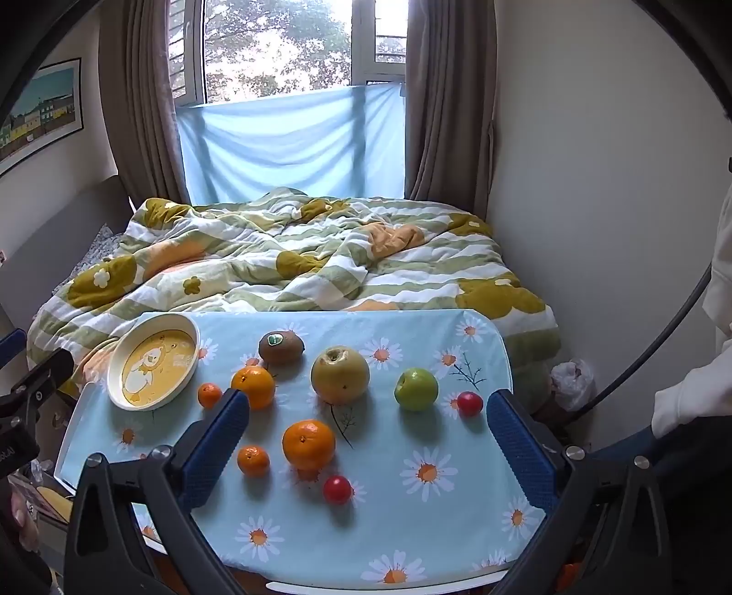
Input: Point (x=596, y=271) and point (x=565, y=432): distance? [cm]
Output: Around 51.1 centimeters.
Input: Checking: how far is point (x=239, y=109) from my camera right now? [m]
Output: Around 1.126 meters.
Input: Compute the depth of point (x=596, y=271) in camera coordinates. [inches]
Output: Around 23.4 inches.
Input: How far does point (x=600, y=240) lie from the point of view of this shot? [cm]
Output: Around 56.1 centimeters.
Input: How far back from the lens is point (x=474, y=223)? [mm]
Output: Around 1098 millimeters.
